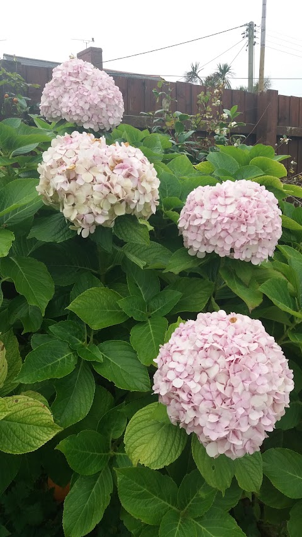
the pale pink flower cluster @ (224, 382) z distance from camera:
821 mm
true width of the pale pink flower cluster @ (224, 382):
194 mm
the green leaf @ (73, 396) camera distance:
898 mm
